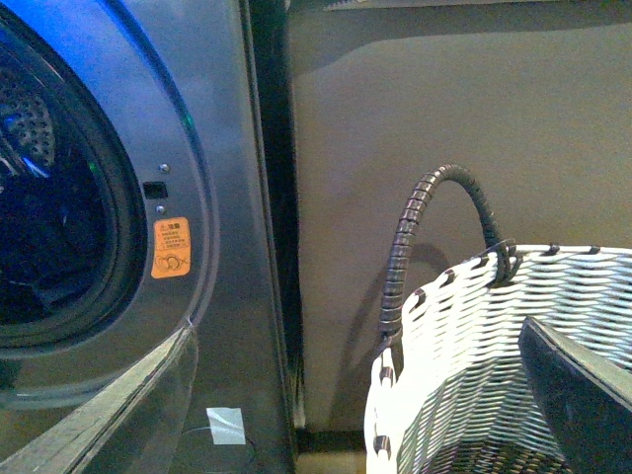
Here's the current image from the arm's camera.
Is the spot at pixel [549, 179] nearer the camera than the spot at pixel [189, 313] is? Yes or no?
yes

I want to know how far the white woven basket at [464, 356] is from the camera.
35.3 centimeters

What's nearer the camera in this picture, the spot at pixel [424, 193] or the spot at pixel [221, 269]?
the spot at pixel [424, 193]

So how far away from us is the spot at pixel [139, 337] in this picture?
42.0 centimeters

